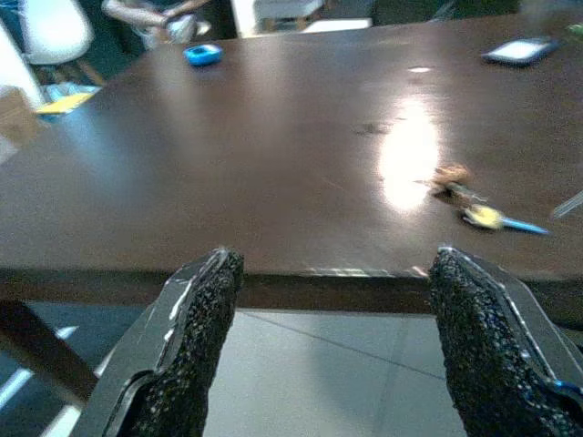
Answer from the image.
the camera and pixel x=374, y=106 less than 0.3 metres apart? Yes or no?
no
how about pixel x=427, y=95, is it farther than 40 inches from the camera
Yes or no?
no
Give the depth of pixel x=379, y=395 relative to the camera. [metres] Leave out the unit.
0.936
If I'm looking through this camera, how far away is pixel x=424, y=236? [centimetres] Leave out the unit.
26.5
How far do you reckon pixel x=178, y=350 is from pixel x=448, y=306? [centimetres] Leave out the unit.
6.7
